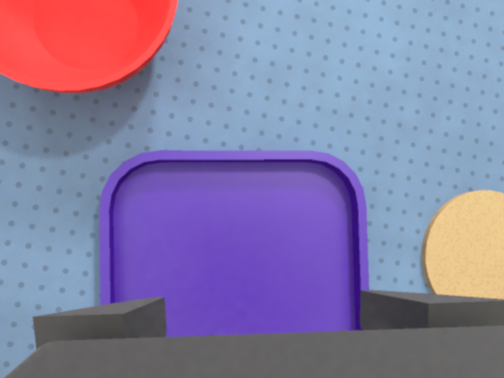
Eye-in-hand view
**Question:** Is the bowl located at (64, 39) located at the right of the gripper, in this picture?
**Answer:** No.

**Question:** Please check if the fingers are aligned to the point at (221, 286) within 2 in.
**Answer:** Yes.

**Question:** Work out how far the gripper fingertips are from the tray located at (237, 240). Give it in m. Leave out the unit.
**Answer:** 0.060

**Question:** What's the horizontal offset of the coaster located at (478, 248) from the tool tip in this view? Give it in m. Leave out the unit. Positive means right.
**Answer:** 0.144

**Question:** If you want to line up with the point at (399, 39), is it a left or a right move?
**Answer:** right

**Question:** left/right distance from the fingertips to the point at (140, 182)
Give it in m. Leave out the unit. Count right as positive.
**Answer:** -0.066

